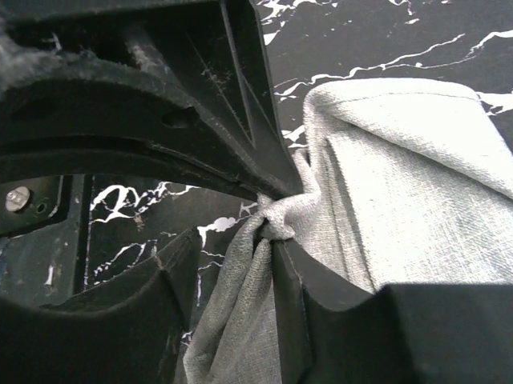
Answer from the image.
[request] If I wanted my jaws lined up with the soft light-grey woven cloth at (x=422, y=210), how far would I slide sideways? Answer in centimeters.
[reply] right by 8.2
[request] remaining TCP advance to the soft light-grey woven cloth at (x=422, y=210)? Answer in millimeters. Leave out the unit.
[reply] 8
